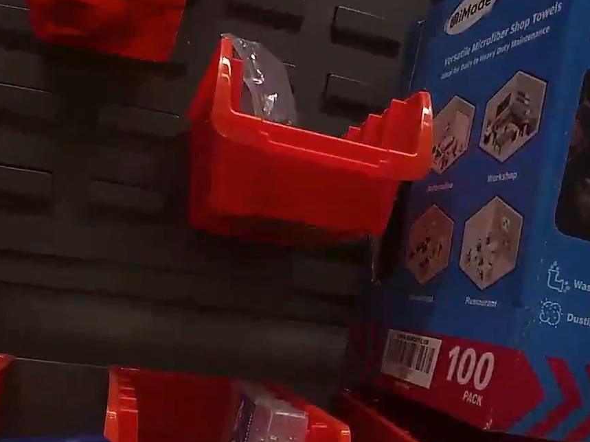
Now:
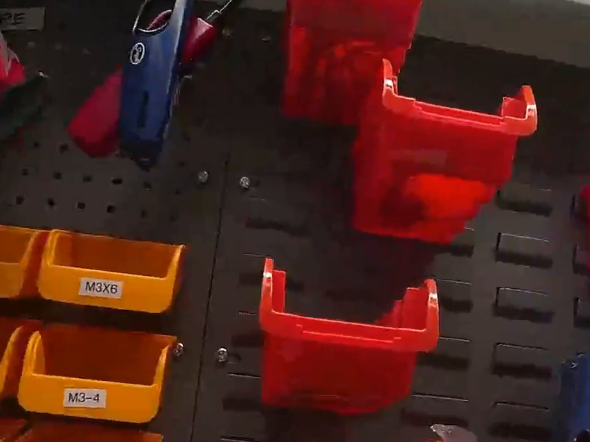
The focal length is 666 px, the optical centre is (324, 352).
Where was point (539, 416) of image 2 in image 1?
[378, 94]
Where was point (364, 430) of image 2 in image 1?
[167, 88]
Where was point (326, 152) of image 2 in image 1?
out of view
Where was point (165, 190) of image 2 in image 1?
out of view
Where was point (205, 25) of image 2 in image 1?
out of view
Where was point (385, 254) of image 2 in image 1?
out of view
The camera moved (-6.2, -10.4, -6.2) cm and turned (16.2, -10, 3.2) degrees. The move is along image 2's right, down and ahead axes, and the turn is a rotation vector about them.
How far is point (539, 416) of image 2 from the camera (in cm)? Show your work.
Match in image 1: (378, 94)
Lens distortion: small
With the camera's turn undone = (378, 94) rotated by (-16.2, 10, -3.2) degrees = (482, 285)
Shift in y = 285 - 416 = -131 px
Pixels from centre = 285 - 352 = -67 px
Depth = (focal length × move down - pixels from centre × move ahead) / shift = (666 × (-10.4) - (-67) × (-6.2)) / (-131) = (-6926.4 - 415.4) / (-131) = -7341.8 / (-131) = 56.0 cm
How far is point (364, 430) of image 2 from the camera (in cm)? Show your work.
Match in image 1: (167, 88)
Lens distortion: too large to triangulate
Depth by eye ≈ 52.9 cm
